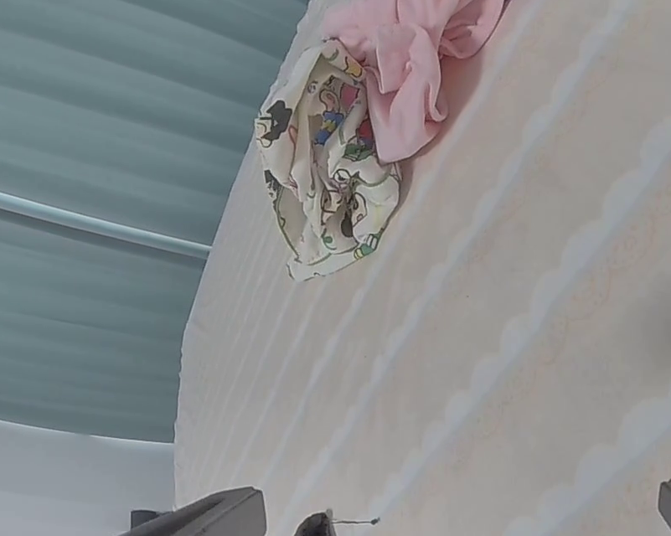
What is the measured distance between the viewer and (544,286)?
0.630 feet

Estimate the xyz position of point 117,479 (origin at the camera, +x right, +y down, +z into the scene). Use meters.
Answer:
(-1.353, 1.222, 2.408)

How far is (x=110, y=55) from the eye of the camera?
1.389 m

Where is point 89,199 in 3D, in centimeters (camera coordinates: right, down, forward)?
(-99.7, -26.8, 169.2)

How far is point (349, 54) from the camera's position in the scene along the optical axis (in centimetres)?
32.0

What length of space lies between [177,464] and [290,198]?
4.052ft

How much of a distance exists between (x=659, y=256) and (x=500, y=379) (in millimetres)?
101

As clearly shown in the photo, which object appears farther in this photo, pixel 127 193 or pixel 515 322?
pixel 127 193

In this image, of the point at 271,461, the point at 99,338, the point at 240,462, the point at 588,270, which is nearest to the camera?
the point at 588,270

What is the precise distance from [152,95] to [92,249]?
72.7 cm

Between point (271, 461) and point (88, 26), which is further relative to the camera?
point (88, 26)

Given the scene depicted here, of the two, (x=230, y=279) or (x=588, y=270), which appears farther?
(x=230, y=279)

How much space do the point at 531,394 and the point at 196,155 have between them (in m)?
1.686

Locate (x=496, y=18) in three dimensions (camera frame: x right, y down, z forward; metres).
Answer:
(0.109, -0.185, 0.277)

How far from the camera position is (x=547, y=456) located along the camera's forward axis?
0.167m

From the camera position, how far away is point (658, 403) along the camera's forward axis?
4.95 inches

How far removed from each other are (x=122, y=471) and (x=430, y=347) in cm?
284.0

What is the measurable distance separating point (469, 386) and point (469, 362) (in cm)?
1.4

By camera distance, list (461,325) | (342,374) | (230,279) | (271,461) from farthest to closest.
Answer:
(230,279)
(271,461)
(342,374)
(461,325)

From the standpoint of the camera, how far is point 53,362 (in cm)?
215.9

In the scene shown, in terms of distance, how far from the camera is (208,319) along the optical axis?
1211 millimetres

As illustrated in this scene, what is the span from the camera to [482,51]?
0.288 metres

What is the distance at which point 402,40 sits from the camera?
0.289 m
